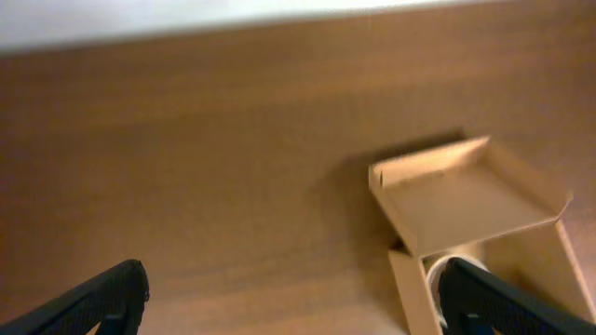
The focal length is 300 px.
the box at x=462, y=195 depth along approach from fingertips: 11 in
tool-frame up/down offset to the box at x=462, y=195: down: 6 in
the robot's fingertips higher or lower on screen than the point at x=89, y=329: higher
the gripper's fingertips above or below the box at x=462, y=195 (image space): below
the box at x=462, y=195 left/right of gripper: right
